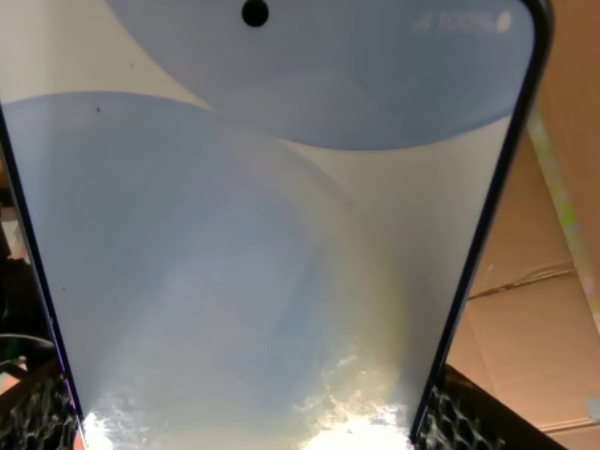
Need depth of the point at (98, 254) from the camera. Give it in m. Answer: 0.069 metres
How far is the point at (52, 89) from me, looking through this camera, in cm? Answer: 5.7 centimetres
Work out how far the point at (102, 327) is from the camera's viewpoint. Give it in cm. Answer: 7.6 centimetres
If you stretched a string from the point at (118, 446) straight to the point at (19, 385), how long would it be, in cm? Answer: 2.9 centimetres
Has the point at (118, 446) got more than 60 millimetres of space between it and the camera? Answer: yes
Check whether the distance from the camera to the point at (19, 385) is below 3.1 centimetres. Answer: no
